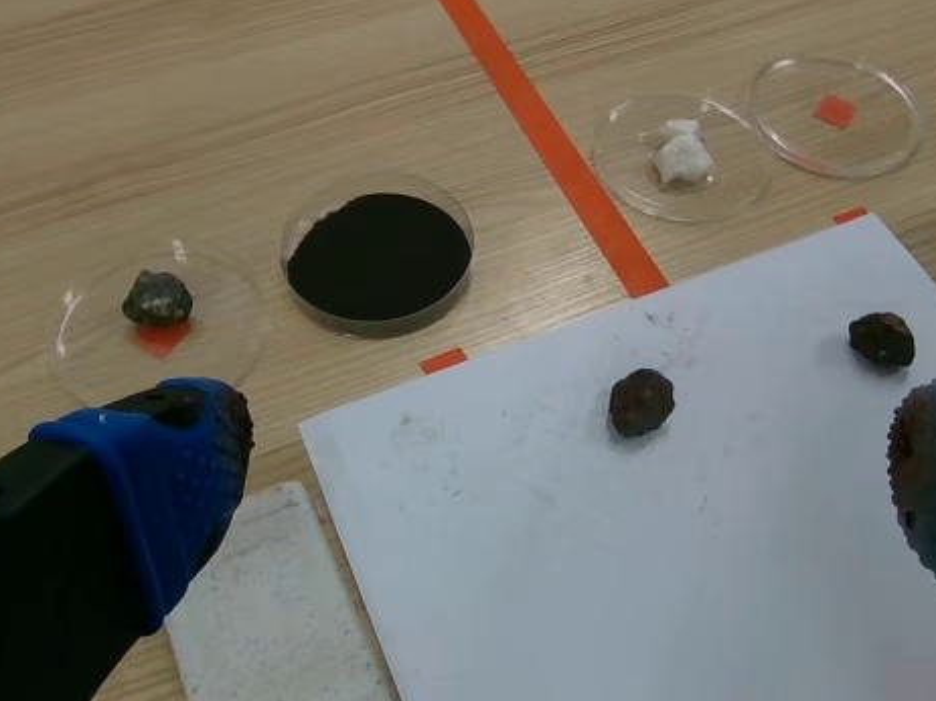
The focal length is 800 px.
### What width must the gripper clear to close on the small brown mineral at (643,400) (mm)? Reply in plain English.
It measures about 25 millimetres.

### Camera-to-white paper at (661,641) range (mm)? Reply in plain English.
It's roughly 288 millimetres from the lens.

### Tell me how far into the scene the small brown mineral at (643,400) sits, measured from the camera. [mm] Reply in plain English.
I'd estimate 316 millimetres.

